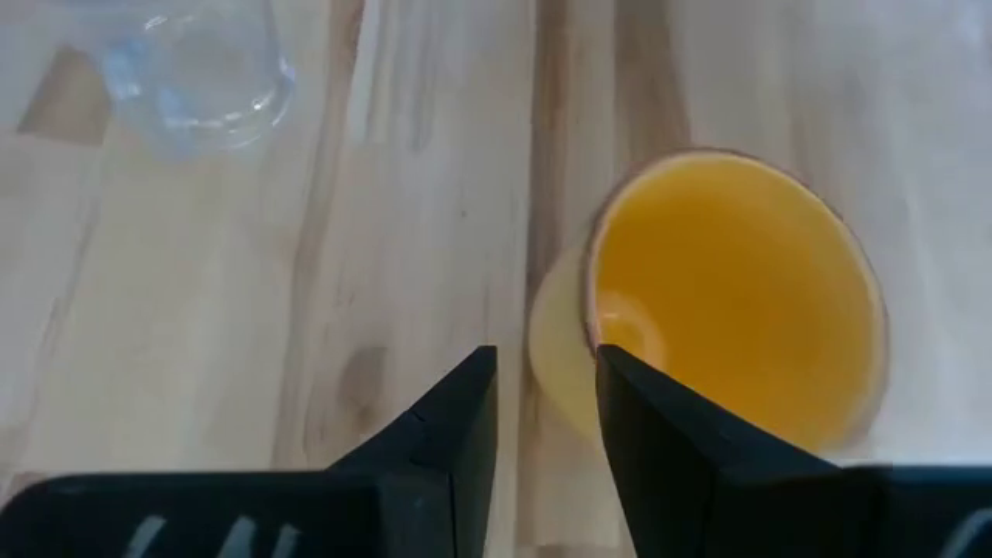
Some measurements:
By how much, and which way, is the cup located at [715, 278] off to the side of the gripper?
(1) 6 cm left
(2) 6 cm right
2
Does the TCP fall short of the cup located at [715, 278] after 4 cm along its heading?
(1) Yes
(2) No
1
